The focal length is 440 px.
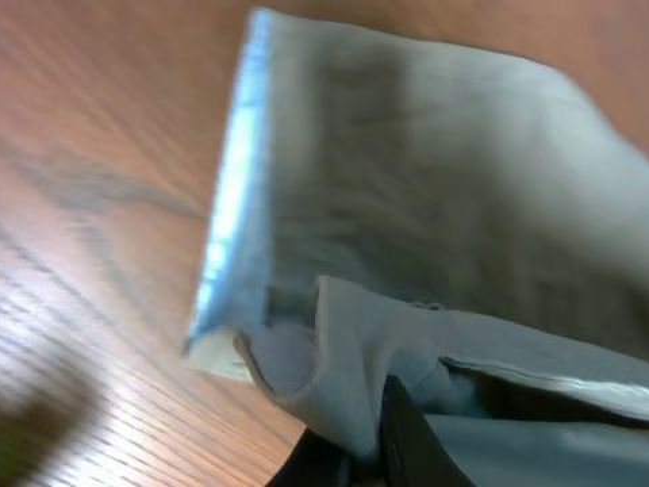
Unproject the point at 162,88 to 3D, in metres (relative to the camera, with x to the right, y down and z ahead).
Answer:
(-0.091, -0.088, 0.259)

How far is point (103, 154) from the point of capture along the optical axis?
0.252 metres

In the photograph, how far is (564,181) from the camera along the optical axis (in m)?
0.353

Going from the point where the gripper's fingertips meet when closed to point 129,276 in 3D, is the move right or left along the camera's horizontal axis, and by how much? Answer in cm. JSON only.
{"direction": "left", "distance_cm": 11.8}

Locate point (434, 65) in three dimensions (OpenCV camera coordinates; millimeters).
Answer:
(80, -128, 310)

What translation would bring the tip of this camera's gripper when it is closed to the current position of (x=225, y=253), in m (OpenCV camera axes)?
(-0.068, -0.028, 0.180)

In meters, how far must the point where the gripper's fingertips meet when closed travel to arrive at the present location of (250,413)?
0.213

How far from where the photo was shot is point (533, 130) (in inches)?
13.37

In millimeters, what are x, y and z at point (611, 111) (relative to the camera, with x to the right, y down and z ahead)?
(257, -118, 367)

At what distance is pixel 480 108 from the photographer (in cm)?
32.3

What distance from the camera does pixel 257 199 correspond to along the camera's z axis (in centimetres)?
27.8

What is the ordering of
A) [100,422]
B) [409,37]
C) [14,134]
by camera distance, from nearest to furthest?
[14,134]
[100,422]
[409,37]

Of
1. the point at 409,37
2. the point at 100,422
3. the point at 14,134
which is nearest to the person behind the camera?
the point at 14,134

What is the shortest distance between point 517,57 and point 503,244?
148 mm

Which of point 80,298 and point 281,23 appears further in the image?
point 281,23

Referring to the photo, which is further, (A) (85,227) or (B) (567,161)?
(B) (567,161)

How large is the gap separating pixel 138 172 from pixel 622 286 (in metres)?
0.410

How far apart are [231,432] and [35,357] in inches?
4.63

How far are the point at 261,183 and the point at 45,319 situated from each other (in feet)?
0.456

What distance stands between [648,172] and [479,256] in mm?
209

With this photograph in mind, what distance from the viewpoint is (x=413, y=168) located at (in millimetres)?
309

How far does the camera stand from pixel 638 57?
374 millimetres

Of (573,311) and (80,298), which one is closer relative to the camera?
(80,298)

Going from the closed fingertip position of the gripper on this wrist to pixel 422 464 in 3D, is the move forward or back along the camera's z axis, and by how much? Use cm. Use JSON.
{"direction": "back", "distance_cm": 3.8}

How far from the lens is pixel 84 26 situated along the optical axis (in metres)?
0.245

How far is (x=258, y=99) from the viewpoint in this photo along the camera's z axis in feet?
0.903

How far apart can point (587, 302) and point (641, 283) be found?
74 millimetres
